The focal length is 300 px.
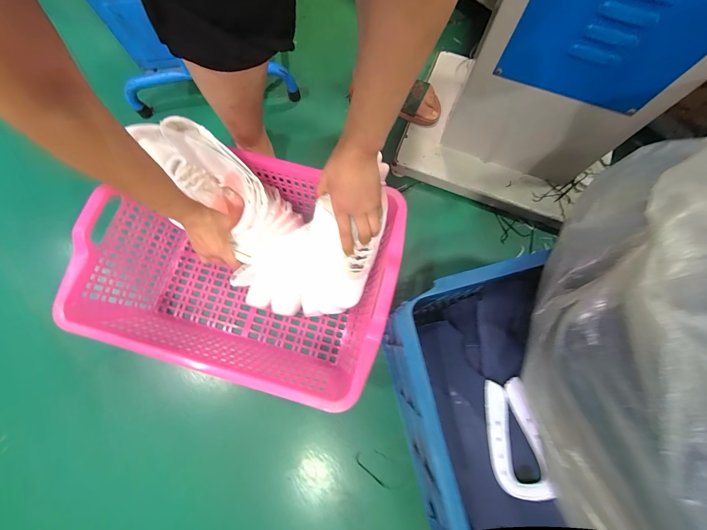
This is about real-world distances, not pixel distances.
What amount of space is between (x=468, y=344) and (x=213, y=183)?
52.0 centimetres

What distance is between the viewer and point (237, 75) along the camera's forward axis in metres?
0.372

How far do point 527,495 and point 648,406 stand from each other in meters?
0.217

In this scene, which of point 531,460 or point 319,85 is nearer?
point 531,460

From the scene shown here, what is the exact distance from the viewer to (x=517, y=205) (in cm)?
65.1

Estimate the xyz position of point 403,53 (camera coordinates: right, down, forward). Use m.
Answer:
(0.046, -0.195, 0.273)

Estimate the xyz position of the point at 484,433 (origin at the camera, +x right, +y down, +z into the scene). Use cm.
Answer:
(15.1, 19.5, 34.2)

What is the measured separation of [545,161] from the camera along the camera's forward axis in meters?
0.608

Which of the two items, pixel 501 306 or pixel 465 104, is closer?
pixel 501 306

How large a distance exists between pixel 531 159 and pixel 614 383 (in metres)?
0.561

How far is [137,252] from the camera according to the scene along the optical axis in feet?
1.876

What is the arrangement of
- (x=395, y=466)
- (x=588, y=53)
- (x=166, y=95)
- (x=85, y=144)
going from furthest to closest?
(x=166, y=95), (x=395, y=466), (x=588, y=53), (x=85, y=144)

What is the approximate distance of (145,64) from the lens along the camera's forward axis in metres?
0.652

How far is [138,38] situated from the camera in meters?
0.589

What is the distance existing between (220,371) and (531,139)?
2.290 feet

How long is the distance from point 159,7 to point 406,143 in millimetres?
496

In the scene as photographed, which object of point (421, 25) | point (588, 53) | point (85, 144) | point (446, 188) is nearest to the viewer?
point (421, 25)

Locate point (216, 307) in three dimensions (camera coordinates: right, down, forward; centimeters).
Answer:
(-29.0, 9.0, 62.7)

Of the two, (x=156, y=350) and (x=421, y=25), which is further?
(x=156, y=350)

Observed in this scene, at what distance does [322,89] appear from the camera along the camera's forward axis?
0.769 metres

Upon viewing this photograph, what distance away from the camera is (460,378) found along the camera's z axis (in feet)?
1.224

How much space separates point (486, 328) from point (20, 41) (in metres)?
0.520

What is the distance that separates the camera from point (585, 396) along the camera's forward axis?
0.213 m
